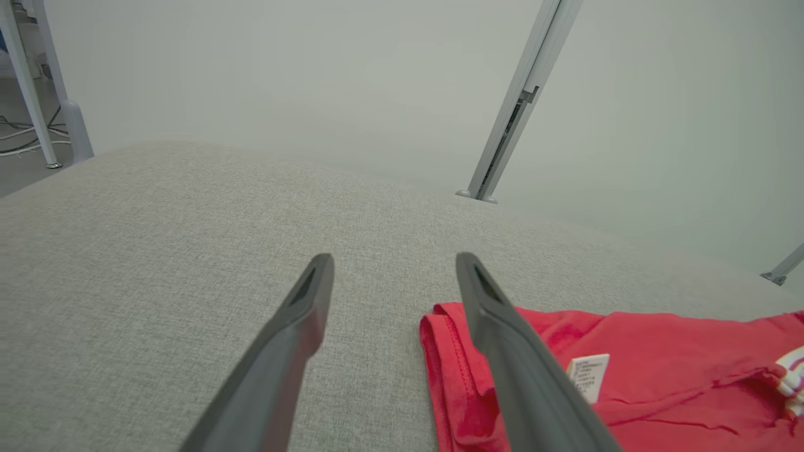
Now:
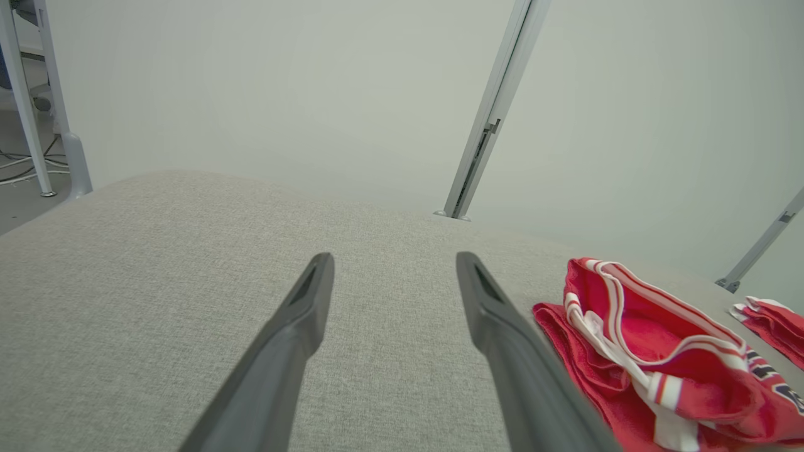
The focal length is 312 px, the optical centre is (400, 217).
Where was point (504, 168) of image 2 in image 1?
[538, 144]
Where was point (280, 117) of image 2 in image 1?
[289, 82]
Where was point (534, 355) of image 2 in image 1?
on the gripper
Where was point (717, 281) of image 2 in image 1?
[762, 274]
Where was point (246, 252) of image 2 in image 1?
[238, 244]
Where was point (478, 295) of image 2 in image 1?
on the gripper
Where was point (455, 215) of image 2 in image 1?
[479, 195]
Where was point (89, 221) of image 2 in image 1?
[57, 203]
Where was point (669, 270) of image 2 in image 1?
[728, 267]
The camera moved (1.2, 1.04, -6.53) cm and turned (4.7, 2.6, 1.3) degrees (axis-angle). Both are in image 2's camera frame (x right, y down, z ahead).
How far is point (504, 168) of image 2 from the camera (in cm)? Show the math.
Match in image 1: (538, 144)
Lens distortion: small
With the camera's turn undone = (538, 144) rotated by (-4.7, -2.6, -1.3) degrees = (518, 169)
Shift in x = 518 - 504 = 14 px
Pixels from centre = 518 - 400 = 118 px
Depth = (focal length * move right - pixels from centre * move ahead) / shift = (312 * 1.2 - 118 * (-6.53)) / 14 = (374.4 - (-770.54)) / 14 = 1144.94 / 14 = 81.8 cm
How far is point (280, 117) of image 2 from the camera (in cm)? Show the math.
Match in image 1: (289, 82)
Lens distortion: small
With the camera's turn undone = (289, 82) rotated by (-4.7, -2.6, -1.3) degrees = (274, 112)
Shift in x = 274 - 280 = -6 px, too small to triangulate
Depth ~ 72.6 cm
